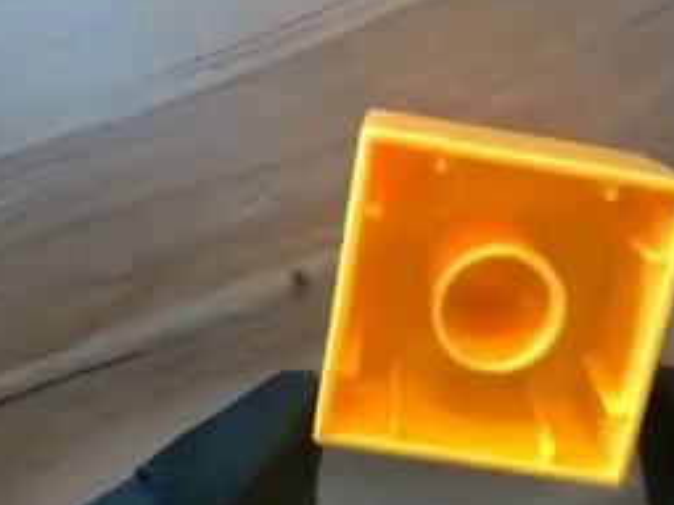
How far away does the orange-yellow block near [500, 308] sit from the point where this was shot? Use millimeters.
~83 mm
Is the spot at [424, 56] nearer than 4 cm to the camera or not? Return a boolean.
False
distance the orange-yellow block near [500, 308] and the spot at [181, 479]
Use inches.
~1.3 in
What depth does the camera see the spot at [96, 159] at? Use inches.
~3.7 in
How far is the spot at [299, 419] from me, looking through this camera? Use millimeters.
~90 mm
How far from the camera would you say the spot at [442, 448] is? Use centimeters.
~7.8 cm
